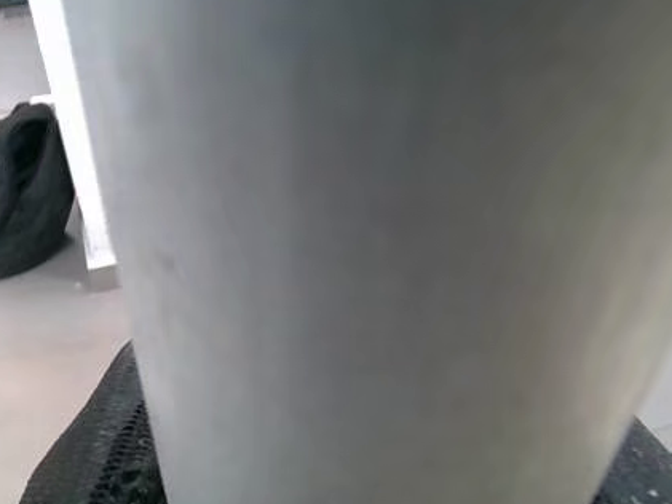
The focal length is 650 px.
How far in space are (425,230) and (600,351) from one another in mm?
20

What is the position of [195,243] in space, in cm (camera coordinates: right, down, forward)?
(-1.1, -0.1, 5.1)

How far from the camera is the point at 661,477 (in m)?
0.064

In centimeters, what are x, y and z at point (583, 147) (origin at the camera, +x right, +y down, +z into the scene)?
(1.7, -0.7, 4.6)

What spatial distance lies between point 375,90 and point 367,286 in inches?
0.58

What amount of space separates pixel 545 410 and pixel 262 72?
3.7cm

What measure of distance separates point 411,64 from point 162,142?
0.76 inches

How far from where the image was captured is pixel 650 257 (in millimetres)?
53

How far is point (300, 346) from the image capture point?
5.3cm

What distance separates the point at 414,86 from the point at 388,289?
0.015 m

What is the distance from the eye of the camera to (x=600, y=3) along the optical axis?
42 millimetres

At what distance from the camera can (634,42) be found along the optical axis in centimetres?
4.4

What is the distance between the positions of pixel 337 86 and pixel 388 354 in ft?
0.071

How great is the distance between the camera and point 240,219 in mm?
48

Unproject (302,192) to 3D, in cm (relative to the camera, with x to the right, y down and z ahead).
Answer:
(-0.2, -0.4, 4.7)

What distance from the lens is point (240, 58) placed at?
0.043 meters

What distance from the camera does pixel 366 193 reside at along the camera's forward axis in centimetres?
4.6

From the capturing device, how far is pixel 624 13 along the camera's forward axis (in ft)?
0.141
